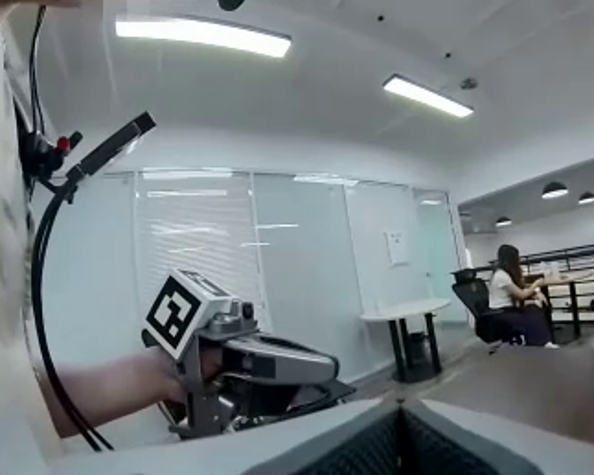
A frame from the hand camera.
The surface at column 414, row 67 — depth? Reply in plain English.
The image puts the surface at column 414, row 67 at a depth of 9.6 ft.

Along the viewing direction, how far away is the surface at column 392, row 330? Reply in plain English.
The depth of the surface at column 392, row 330 is 8.7 ft.

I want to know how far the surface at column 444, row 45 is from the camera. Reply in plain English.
Along the camera's viewing axis, the surface at column 444, row 45 is 9.0 ft out.

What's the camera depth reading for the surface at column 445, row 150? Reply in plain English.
In this image, the depth of the surface at column 445, row 150 is roughly 13.7 ft.

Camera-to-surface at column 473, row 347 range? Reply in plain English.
The camera is separated from the surface at column 473, row 347 by 9.5 ft.

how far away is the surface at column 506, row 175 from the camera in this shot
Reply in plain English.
The image puts the surface at column 506, row 175 at a depth of 10.6 ft.

